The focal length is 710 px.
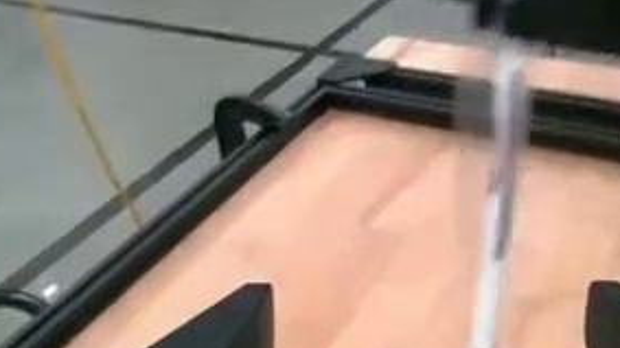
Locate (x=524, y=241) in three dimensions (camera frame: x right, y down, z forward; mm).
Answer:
(153, 48, 496)

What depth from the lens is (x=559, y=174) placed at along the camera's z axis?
559 millimetres

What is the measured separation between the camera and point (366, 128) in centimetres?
65.3

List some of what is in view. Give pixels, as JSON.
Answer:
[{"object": "pinkish-purple toothbrush", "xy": [496, 198]}]

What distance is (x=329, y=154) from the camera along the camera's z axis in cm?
62.0

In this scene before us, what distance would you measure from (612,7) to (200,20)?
315.6cm

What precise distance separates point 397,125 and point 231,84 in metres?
2.07

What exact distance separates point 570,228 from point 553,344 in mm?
115

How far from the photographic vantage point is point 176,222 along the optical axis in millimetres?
544

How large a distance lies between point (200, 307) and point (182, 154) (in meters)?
1.83

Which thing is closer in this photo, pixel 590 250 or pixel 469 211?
pixel 590 250

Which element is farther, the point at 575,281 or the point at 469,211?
the point at 469,211

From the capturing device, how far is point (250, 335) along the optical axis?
0.09 m

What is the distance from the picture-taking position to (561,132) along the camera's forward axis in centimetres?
58.3

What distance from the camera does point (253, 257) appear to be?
0.52 m

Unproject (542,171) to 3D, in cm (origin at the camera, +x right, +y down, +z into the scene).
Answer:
(18.8, -0.2, 56.2)

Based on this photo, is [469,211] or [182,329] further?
[469,211]

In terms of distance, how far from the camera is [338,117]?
0.67 meters
